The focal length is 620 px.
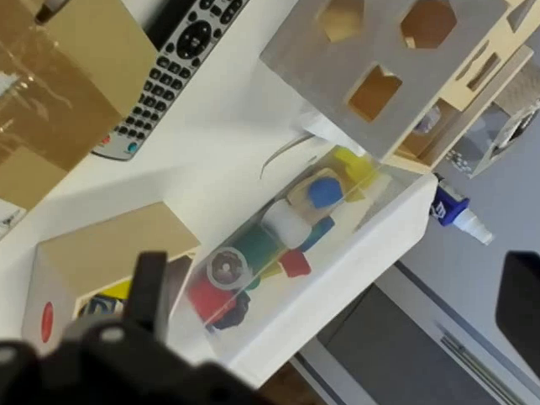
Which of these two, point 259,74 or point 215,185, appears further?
point 215,185

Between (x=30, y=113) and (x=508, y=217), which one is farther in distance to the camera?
(x=508, y=217)

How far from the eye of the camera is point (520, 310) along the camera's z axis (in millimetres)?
154

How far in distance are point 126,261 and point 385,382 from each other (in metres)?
3.302

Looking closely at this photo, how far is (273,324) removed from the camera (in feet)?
2.318

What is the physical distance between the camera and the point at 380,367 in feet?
11.706

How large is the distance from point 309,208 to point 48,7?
1.641 feet

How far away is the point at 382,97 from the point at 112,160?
0.707ft

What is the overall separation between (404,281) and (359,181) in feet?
8.991

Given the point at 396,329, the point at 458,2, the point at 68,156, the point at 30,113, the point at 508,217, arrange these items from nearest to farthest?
the point at 30,113 < the point at 68,156 < the point at 458,2 < the point at 508,217 < the point at 396,329

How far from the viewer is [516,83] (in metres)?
0.770

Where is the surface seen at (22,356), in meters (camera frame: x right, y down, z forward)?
(-0.043, 0.027, 0.104)

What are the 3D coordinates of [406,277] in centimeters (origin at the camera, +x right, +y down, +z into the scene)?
(72.8, 40.5, 340.0)

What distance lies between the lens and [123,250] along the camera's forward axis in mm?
519

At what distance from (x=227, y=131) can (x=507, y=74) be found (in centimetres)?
25.6

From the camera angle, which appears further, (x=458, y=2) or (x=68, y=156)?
(x=458, y=2)

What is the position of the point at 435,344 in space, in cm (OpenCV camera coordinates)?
(86.9, 75.3, 337.1)

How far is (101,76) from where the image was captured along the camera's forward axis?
0.336m

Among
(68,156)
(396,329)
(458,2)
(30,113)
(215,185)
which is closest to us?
(30,113)

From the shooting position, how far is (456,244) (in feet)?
10.635

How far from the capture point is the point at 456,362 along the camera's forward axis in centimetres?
332.1

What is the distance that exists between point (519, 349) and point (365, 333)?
353.8cm

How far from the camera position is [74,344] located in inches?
4.56
